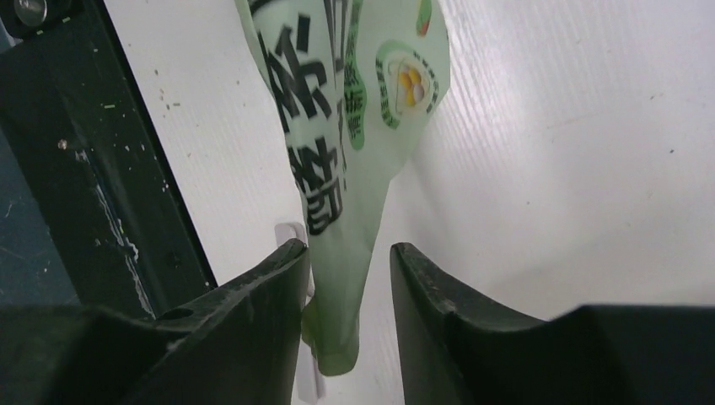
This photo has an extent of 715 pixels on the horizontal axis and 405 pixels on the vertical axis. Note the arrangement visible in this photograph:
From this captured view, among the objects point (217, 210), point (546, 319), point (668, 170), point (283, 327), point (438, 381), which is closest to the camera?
point (438, 381)

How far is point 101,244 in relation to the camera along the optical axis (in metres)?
0.316

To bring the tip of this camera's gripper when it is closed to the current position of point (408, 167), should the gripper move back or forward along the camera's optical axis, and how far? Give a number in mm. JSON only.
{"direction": "forward", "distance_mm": 106}

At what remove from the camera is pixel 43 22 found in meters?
0.286

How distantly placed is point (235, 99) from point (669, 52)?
0.282 meters

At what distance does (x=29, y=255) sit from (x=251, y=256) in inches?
8.77

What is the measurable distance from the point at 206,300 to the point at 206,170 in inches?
8.84

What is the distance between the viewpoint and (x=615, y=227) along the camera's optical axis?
9.30 inches

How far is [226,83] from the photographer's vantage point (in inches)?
10.66

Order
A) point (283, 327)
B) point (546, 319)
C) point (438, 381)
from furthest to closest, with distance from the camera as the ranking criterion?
point (546, 319) > point (283, 327) > point (438, 381)

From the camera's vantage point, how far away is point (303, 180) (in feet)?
0.286

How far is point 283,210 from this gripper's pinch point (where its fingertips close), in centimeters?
14.1

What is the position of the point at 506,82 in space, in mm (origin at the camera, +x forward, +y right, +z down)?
(234, 98, -77)

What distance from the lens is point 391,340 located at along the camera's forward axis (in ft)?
0.922

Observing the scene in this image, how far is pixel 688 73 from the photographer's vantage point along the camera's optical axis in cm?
21.4

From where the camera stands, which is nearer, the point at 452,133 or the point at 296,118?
the point at 296,118

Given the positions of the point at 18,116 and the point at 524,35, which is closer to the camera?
the point at 524,35

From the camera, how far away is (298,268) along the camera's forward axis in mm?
118

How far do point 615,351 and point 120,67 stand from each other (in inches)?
13.77

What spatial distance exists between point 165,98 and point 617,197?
331 millimetres

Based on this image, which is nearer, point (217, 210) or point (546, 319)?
point (546, 319)

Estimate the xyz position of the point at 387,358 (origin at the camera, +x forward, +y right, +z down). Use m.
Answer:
(0.285, 0.026, 0.123)

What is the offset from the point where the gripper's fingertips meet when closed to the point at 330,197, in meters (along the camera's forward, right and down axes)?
(-0.058, -0.004, -0.019)

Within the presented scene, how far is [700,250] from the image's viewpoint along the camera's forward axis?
0.751ft

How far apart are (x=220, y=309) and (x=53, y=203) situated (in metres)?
0.340

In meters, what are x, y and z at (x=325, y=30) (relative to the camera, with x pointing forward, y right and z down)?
(0.080, -0.007, -0.038)

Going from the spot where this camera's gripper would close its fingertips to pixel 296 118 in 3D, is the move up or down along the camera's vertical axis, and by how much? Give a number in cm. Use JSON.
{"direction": "up", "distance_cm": 3.7}
